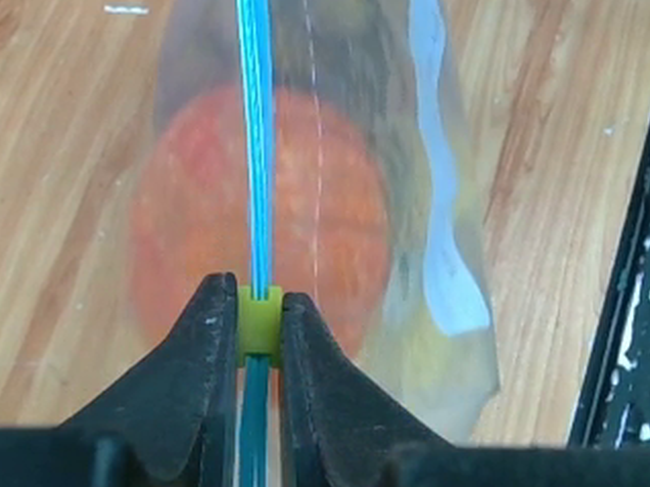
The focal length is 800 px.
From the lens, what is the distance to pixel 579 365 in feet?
1.320

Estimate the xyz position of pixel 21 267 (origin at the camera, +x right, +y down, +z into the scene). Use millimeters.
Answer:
(-161, 12, 413)

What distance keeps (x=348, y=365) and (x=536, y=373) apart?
1.045 feet

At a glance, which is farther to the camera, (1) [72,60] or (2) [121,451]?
(1) [72,60]

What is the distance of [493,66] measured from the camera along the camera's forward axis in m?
0.438

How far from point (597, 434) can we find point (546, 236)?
99 millimetres

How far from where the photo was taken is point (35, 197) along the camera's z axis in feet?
1.385

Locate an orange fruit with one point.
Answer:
(317, 205)

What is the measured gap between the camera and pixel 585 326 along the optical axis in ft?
1.335

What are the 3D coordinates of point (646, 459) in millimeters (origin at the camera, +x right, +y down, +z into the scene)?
(14, 9, 35)

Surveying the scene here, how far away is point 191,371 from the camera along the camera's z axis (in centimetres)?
9.7

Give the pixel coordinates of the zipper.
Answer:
[246, 11]

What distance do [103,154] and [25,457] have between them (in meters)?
0.413

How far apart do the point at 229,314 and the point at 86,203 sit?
12.68 inches

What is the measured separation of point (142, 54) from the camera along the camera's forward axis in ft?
1.446

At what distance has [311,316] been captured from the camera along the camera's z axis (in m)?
0.123

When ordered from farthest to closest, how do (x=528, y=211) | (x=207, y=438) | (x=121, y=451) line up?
(x=528, y=211), (x=207, y=438), (x=121, y=451)

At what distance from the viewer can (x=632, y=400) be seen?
399mm

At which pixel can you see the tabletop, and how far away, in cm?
(5,115), 43.3 cm
